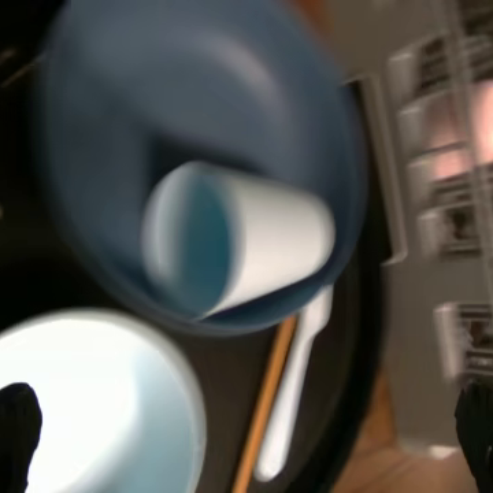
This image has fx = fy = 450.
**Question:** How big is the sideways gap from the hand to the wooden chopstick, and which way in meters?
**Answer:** 0.015 m to the right.

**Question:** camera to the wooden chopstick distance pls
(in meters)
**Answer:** 0.291 m.

